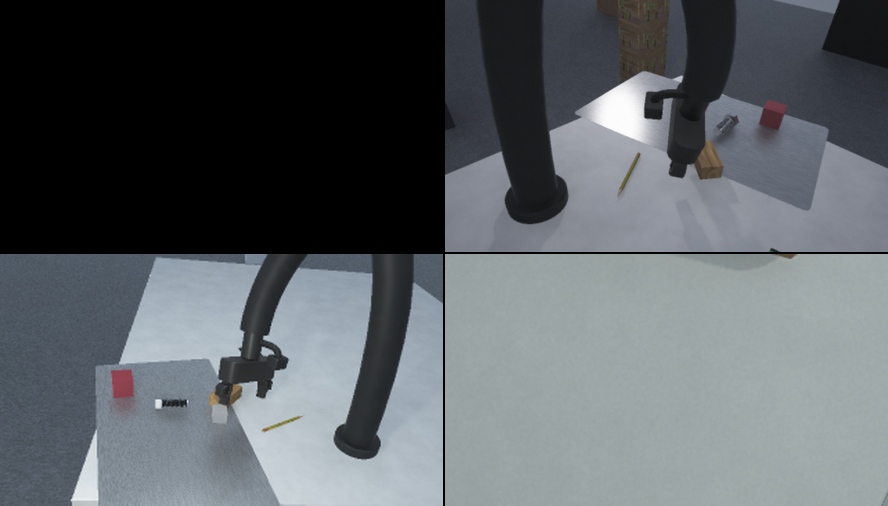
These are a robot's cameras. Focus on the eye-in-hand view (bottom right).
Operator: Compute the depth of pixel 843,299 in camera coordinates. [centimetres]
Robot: 13.2 cm
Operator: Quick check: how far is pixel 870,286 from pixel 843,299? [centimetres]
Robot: 0.6 cm
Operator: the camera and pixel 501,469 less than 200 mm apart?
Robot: yes
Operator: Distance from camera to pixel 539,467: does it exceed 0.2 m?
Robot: no
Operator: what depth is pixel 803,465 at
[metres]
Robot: 0.130 m
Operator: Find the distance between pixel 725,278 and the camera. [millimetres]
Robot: 129 mm
